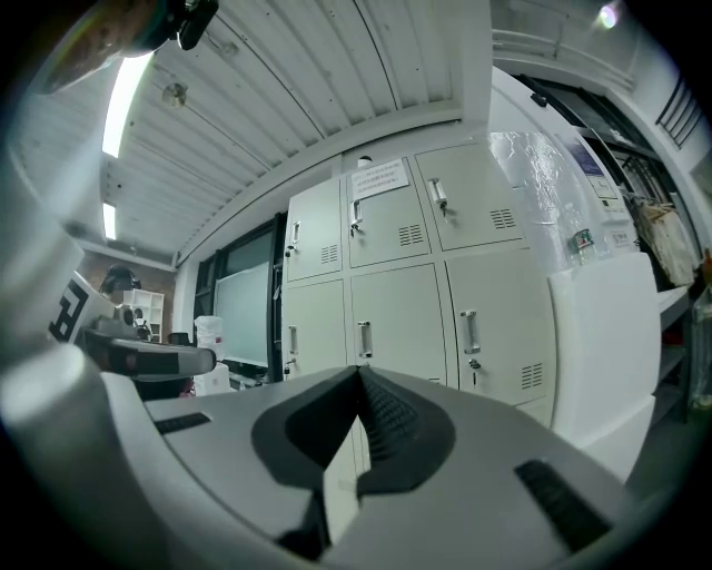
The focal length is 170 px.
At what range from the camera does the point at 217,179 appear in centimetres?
150.1

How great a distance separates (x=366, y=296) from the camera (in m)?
0.52

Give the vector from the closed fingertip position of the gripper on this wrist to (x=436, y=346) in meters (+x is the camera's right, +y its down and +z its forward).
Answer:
(0.213, 0.109, 0.304)

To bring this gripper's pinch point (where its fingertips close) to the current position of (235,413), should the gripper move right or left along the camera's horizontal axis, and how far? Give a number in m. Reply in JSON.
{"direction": "left", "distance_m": 0.036}

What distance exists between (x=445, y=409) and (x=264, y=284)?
2.21 m

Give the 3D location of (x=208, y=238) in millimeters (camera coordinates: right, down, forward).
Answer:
(-2600, -813, 2269)

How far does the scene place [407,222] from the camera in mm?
506

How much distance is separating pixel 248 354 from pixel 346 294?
2.06 m

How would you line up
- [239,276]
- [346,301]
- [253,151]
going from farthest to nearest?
[239,276] > [253,151] > [346,301]

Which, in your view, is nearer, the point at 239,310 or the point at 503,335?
the point at 503,335

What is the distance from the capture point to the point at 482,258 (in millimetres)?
399

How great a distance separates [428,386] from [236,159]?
235.6 cm

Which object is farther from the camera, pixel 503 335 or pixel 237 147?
pixel 237 147

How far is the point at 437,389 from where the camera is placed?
6.8cm

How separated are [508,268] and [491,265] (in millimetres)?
52

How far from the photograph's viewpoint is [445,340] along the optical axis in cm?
40.4

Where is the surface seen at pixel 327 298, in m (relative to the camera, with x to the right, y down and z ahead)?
(-0.109, 0.045, 0.569)

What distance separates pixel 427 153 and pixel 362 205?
335 mm

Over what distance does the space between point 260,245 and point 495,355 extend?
8.686 ft

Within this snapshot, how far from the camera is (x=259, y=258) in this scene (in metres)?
2.11

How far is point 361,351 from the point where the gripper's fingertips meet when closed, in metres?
0.41

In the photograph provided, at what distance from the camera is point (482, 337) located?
36.6cm

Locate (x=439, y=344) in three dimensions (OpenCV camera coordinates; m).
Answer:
(0.214, 0.156, 0.407)

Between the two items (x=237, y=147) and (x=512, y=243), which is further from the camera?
(x=237, y=147)

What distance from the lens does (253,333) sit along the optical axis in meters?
1.84

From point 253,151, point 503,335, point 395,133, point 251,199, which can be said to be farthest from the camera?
point 251,199

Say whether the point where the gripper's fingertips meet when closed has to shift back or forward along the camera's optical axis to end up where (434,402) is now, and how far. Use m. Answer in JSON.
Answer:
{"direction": "back", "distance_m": 0.050}
